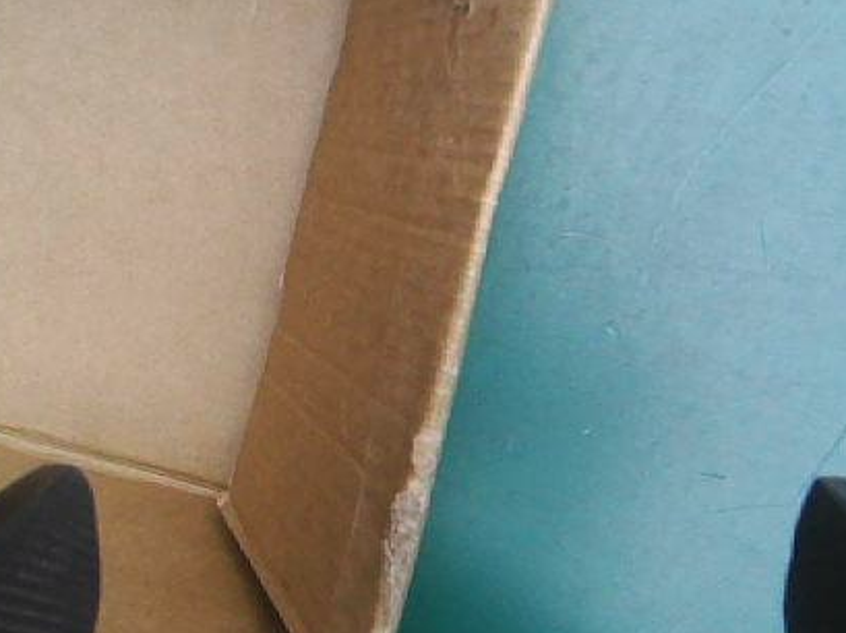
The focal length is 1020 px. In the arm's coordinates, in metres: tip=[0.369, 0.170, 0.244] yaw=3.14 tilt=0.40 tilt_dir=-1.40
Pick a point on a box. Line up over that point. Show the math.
Box: at (154, 104)
Going straight down, the gripper lands at: (480, 411)
Error right in the image ≈ -0.092 m
Error up in the image ≈ 0.084 m
Image right, in the arm's axes = (cos(yaw), sin(yaw)) = (cos(3.14), sin(3.14)) = (-1.000, 0.002)
Image up, in the arm's axes = (-sin(yaw), cos(yaw)) = (-0.002, -1.000)
Move = error right × image right + error up × image up = -0.092 × (-1.000, 0.002) + 0.084 × (-0.002, -1.000) = (0.092, -0.084) m
Goal = tip + move = (0.369, 0.170) + (0.092, -0.084) = (0.461, 0.086) m
Distance to move = √(0.092² + (-0.084)²) = 0.125 m
Lined up before moving (within 0.02 m)? 0.125 ≥ 0.02, so no
